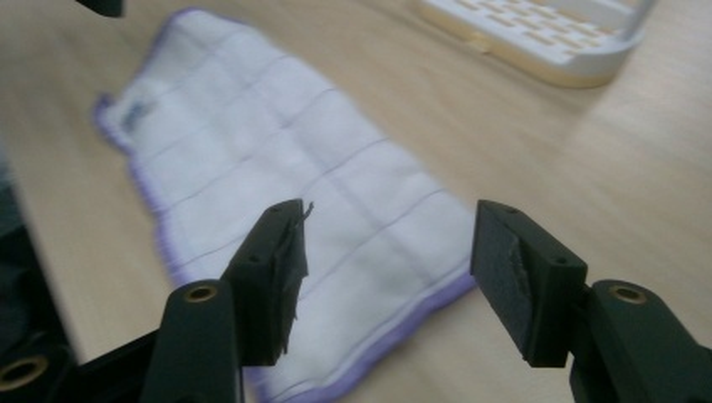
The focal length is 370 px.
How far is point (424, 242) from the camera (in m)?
0.168
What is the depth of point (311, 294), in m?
0.167
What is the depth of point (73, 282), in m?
0.192
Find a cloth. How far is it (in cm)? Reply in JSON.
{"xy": [240, 135], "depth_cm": 22.4}
